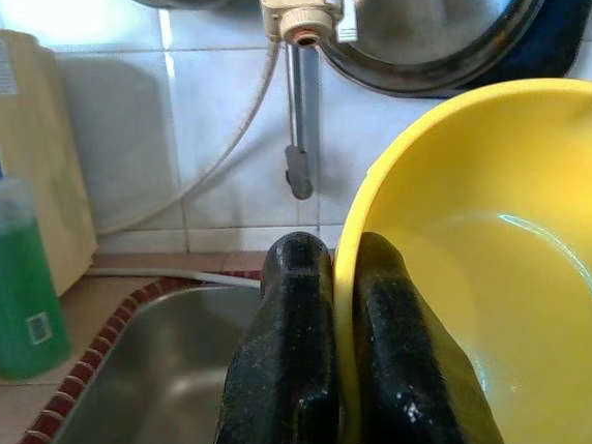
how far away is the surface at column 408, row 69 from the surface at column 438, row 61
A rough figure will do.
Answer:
3 cm.
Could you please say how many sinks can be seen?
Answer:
One
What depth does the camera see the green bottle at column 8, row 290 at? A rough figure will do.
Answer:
34 cm.
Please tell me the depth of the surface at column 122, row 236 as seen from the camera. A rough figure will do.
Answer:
60 cm.
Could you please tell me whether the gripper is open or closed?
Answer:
Closed on the rim of a bowl
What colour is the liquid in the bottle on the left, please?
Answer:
Green
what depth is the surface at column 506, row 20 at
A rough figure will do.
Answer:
43 cm.
